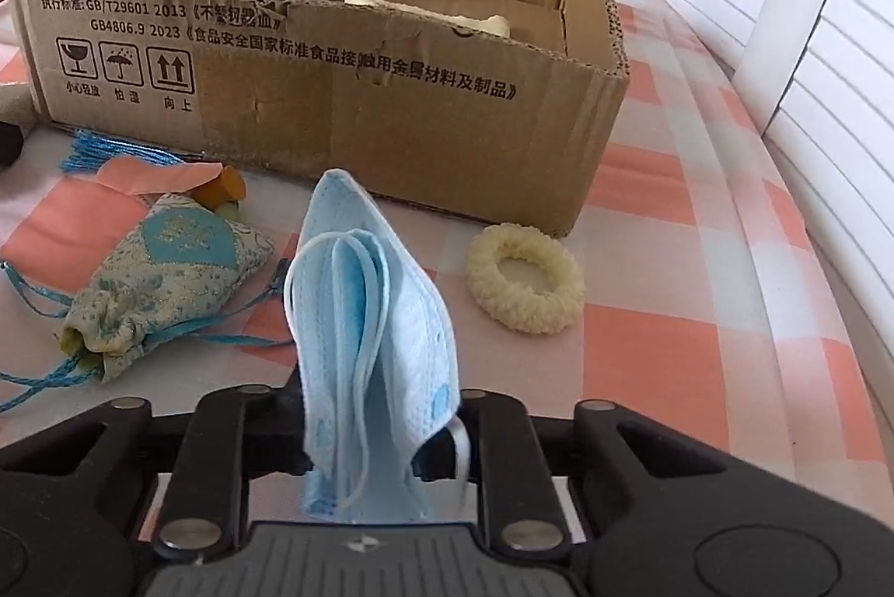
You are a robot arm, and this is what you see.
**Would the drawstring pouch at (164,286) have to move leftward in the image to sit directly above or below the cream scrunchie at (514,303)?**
No

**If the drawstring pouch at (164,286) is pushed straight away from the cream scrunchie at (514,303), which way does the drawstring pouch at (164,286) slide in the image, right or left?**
Left

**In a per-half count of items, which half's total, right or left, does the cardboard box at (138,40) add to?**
Left

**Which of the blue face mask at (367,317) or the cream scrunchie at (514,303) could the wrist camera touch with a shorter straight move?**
The blue face mask

